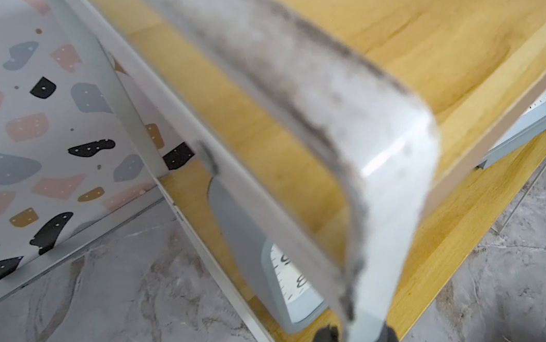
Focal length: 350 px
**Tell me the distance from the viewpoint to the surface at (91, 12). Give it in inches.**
The camera is 3.8 inches from the surface at (91, 12).

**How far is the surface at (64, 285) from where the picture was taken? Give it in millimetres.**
It's about 435 millimetres away.

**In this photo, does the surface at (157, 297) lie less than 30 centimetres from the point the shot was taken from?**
nope

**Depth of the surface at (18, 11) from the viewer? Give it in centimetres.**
Roughly 33.4 centimetres from the viewpoint.

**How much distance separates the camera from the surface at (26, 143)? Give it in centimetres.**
Roughly 40.1 centimetres from the viewpoint.

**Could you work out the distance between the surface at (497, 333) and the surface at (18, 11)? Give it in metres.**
~0.512 metres

